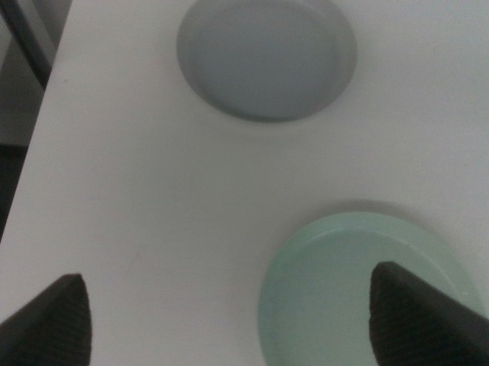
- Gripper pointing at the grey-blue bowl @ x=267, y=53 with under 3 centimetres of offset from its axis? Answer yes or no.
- no
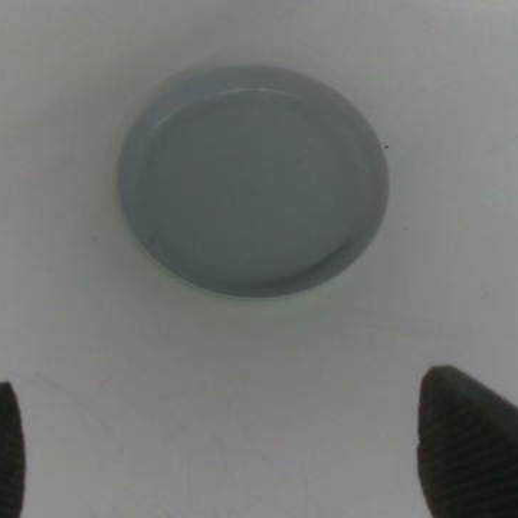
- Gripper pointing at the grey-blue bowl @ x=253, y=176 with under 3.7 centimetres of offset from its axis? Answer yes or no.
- no
